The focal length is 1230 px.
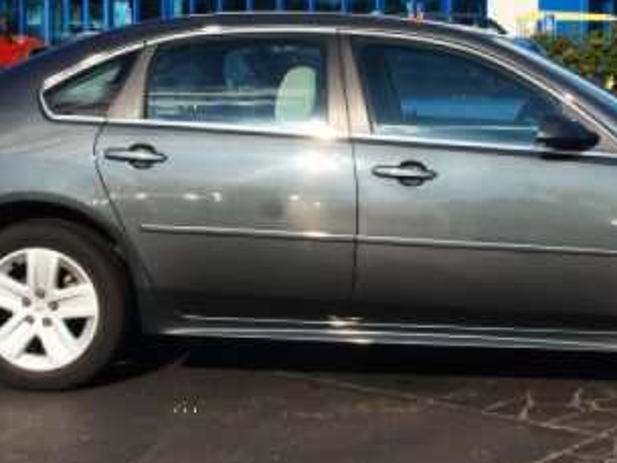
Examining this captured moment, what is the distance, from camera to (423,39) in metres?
5.11

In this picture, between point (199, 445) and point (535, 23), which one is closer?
point (199, 445)

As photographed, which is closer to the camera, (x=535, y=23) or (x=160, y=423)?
(x=160, y=423)

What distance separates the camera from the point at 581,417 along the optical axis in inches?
193

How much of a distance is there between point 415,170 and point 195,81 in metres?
1.04

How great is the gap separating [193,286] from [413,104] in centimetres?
118

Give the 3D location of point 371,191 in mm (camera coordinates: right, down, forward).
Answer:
(252, -163, 4928)

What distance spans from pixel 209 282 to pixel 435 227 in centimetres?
97

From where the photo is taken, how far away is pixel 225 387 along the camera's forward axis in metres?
5.39

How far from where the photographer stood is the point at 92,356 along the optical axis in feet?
17.2

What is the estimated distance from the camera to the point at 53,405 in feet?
16.9

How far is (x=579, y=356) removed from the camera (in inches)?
229

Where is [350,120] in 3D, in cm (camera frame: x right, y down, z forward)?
(17, -46, 503)

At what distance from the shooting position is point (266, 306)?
5109 millimetres

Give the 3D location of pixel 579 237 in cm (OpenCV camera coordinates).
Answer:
(108, 3, 481)

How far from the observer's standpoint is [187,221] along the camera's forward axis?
5.06 metres

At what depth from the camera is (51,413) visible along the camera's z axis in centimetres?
505

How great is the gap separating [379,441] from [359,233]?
0.84 meters

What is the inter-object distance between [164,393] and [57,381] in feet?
1.46

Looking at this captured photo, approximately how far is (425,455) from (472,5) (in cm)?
2517
